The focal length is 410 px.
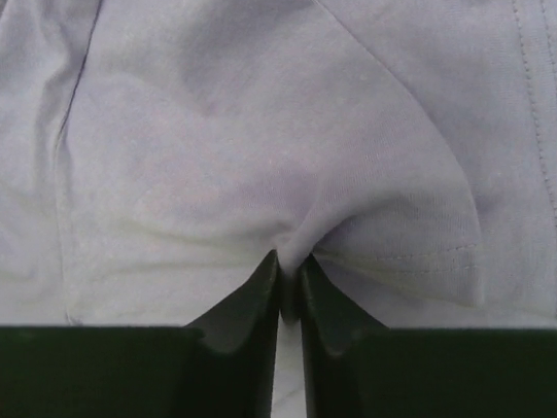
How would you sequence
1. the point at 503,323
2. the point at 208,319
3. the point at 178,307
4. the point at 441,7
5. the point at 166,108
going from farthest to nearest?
the point at 178,307 > the point at 166,108 > the point at 503,323 > the point at 441,7 > the point at 208,319

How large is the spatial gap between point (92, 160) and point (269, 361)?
12.9 centimetres

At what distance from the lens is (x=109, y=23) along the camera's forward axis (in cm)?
15.8

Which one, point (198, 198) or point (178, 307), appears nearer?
point (198, 198)

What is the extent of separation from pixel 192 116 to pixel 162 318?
0.11 metres

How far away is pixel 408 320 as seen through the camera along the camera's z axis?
0.15 meters

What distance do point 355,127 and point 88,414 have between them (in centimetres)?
11.7

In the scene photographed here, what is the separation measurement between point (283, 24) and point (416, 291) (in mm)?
102

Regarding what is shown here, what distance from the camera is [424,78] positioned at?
123mm

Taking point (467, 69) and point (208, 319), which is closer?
point (208, 319)

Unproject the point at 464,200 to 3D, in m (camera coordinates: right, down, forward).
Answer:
(0.058, -0.003, 0.124)

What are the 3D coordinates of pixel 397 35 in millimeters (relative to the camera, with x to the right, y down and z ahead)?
(36, -53, 121)

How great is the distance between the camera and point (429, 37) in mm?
119

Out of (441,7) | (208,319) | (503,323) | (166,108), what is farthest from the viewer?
(166,108)

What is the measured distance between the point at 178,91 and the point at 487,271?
0.424ft

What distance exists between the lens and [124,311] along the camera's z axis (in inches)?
8.58

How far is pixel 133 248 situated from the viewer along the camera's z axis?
0.646ft

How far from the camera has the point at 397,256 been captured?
136 mm

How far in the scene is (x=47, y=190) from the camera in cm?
20.5

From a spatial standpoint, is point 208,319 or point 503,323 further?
point 503,323

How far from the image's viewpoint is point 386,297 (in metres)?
0.15

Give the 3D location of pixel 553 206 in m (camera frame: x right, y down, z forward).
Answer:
(0.086, -0.001, 0.122)
